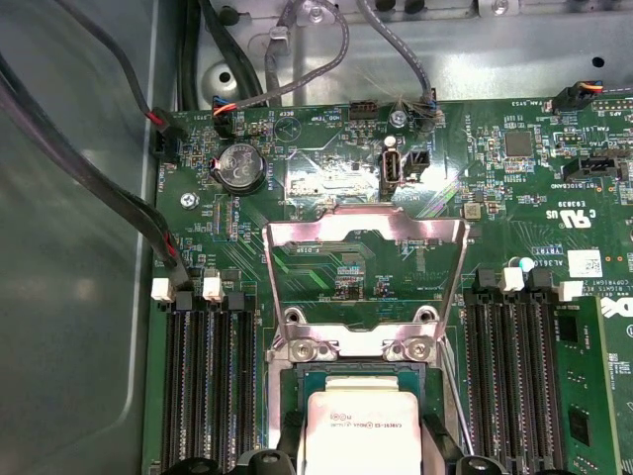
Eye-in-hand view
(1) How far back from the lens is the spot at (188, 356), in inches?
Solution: Depth: 6.4in.
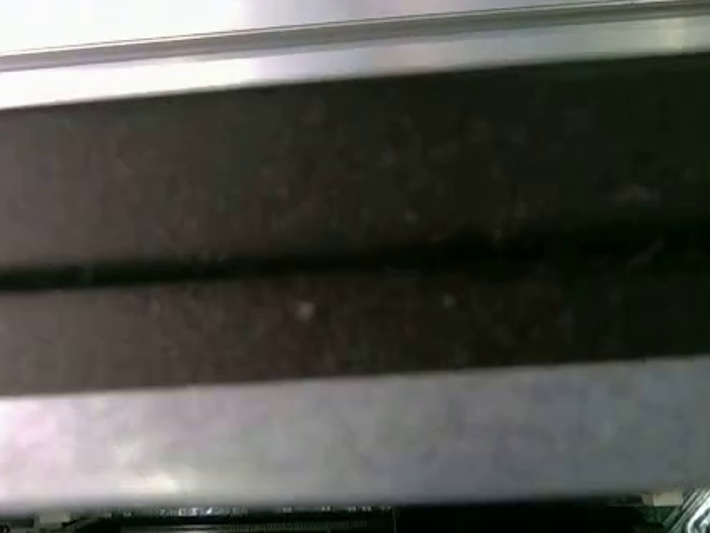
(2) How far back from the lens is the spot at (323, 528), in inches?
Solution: Depth: 6.8in.
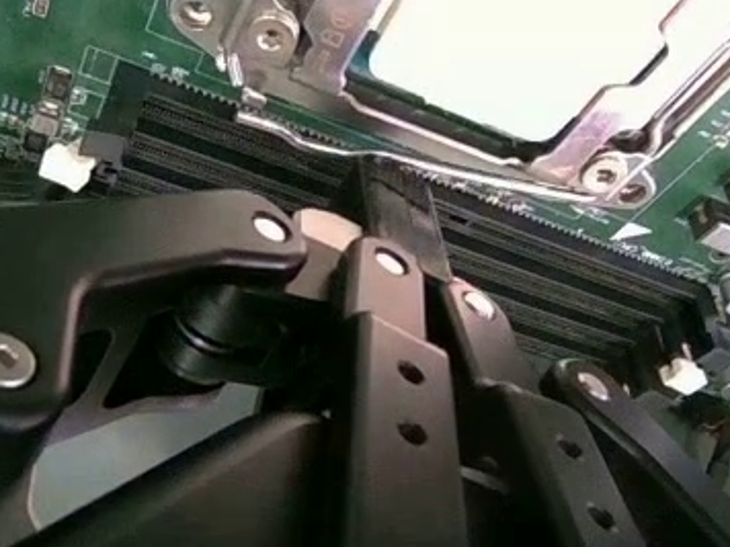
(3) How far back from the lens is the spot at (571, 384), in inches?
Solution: Depth: 4.7in.
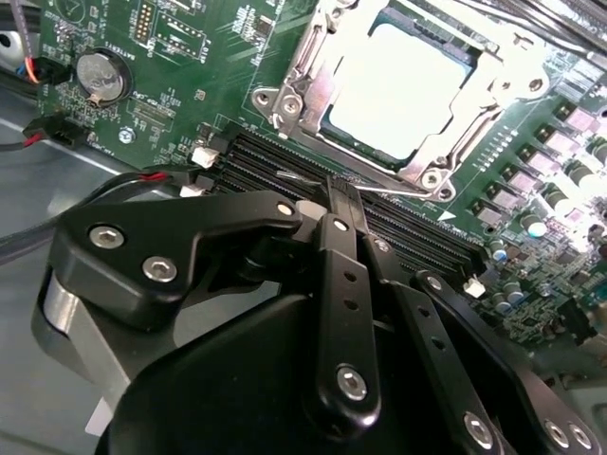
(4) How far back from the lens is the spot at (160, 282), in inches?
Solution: Depth: 2.8in.
